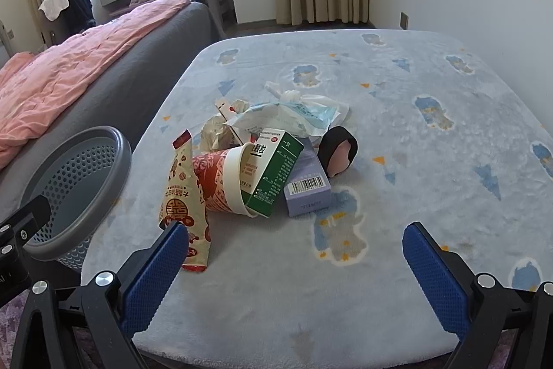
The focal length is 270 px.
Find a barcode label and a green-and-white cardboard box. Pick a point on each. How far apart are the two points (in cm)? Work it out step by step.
Barcode label: pixel (314, 182), depth ≈ 25.4 cm
Green-and-white cardboard box: pixel (266, 170), depth ≈ 23.6 cm
Gap in the image plane ≈ 4.6 cm
Depth gap = 25.4 − 23.6 = 1.8 cm
Total distance = √(gap in the image plane² + depth gap²) = √(4.6² + 1.8²) = 4.9 cm
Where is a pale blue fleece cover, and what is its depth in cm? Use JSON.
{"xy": [316, 294], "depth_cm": 20.3}
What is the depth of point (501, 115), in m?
0.352
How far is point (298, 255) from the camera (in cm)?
23.2
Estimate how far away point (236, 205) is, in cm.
23.1
